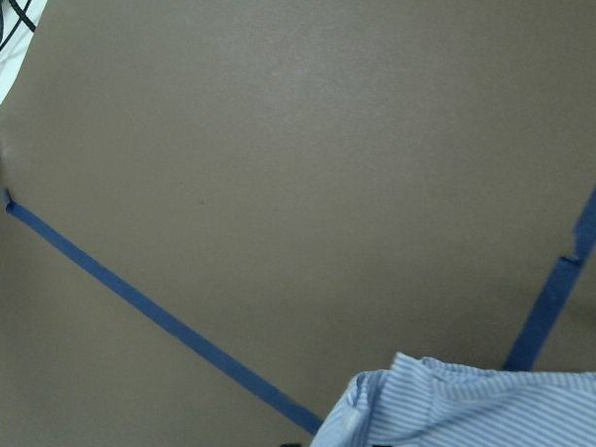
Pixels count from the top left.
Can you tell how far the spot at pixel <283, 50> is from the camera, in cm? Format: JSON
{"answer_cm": 26.2}
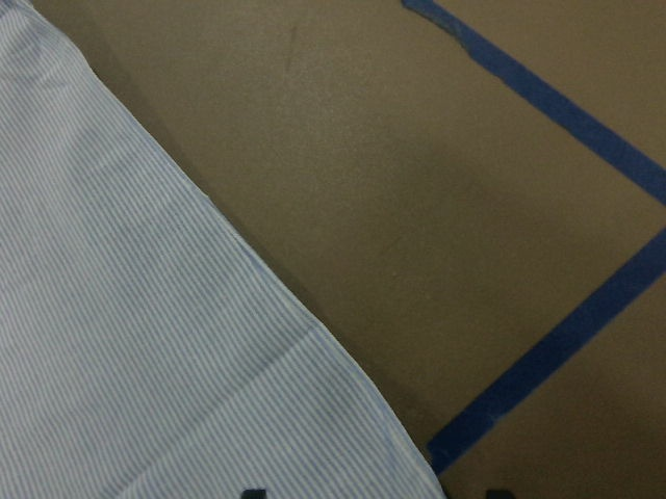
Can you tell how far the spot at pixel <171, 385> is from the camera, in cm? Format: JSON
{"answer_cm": 19.3}
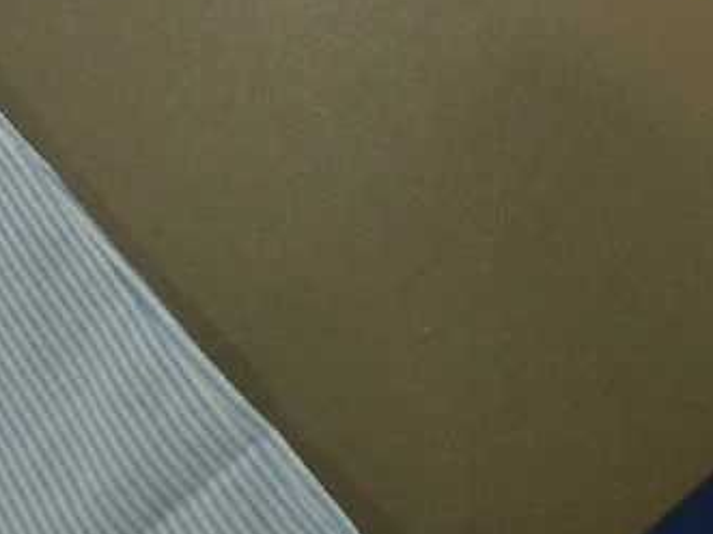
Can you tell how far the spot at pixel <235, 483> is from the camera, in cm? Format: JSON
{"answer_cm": 18.3}
